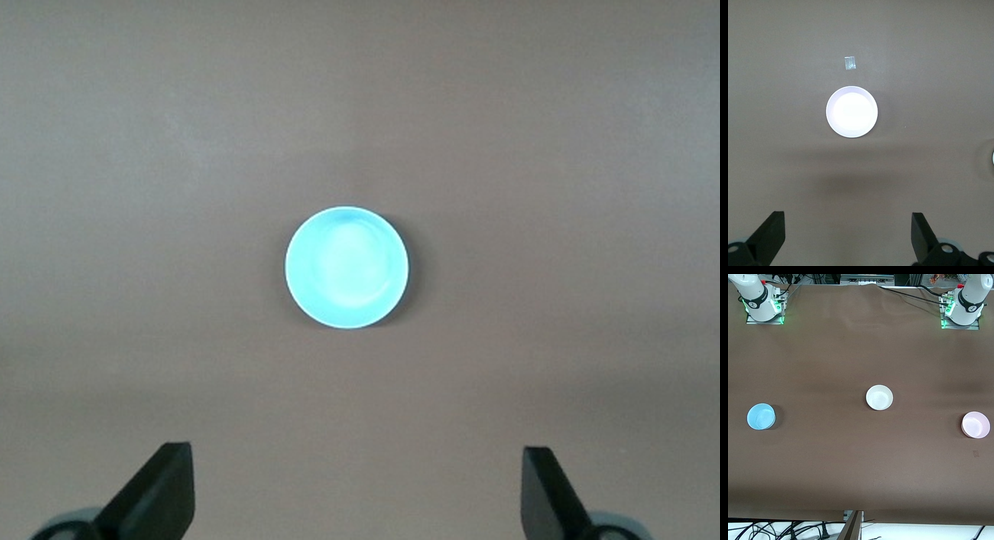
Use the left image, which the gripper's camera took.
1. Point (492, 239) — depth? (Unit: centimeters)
Somewhere near 57 centimeters.
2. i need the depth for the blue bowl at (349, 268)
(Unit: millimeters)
585 millimeters or so.
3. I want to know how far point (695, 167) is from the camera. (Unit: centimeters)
54 centimeters.
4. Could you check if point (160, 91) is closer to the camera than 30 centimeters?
no
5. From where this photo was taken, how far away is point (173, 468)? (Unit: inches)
Its depth is about 6 inches.
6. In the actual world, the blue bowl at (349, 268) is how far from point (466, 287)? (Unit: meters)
Around 0.12 meters.
